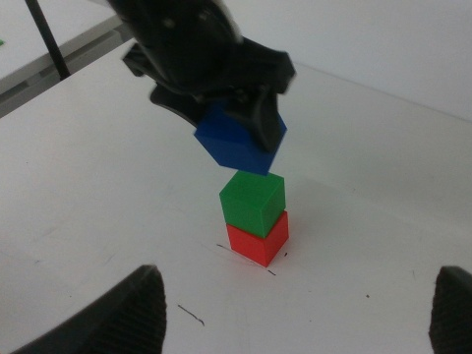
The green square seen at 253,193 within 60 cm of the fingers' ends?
yes

